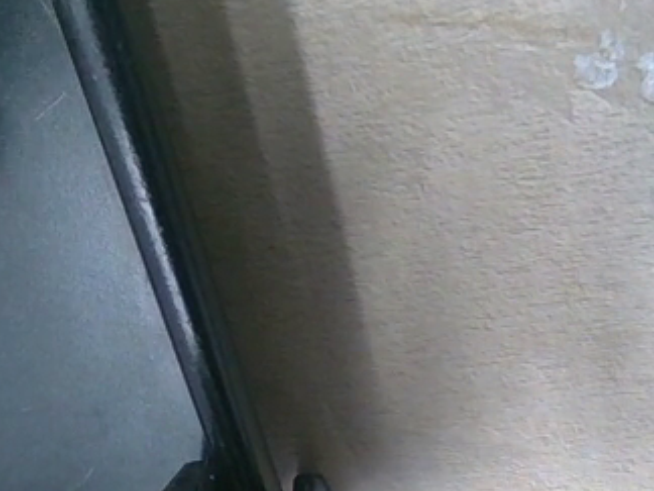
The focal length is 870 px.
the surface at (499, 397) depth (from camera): 13.3cm
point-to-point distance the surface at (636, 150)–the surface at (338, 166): 3.9cm
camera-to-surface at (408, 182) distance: 12.0cm
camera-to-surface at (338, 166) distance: 12.1cm
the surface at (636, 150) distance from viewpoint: 11.3cm
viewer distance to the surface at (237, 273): 13.1cm
